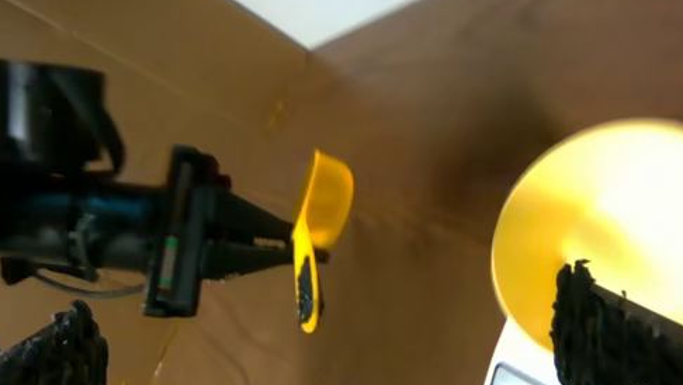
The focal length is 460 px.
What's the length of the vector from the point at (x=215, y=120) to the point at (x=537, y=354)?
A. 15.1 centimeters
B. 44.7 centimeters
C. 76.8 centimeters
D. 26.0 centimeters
C
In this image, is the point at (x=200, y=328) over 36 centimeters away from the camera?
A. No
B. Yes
B
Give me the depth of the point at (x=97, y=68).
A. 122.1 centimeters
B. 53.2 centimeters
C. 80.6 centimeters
C
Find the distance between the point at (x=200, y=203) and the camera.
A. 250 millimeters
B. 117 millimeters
A
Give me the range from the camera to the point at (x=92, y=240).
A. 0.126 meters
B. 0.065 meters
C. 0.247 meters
C
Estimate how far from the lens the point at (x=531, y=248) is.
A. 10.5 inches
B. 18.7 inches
A
